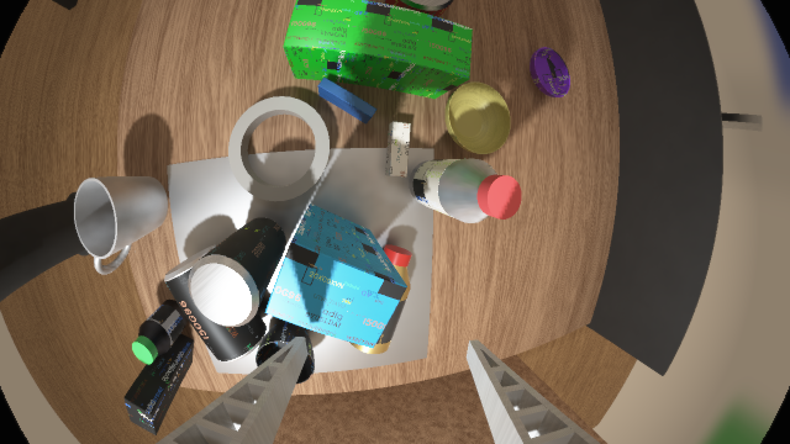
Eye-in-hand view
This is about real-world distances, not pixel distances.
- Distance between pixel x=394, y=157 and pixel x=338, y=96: 8 cm
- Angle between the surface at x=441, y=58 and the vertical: 90 deg
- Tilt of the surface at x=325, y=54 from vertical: 2 deg
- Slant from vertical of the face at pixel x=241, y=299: 90 deg
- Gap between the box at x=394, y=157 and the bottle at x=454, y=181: 1 cm
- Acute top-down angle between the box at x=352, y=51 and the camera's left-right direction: 7 deg
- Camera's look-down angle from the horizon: 72 deg
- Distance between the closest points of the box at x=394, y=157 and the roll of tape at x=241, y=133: 6 cm
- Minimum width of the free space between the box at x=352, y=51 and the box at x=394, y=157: 4 cm
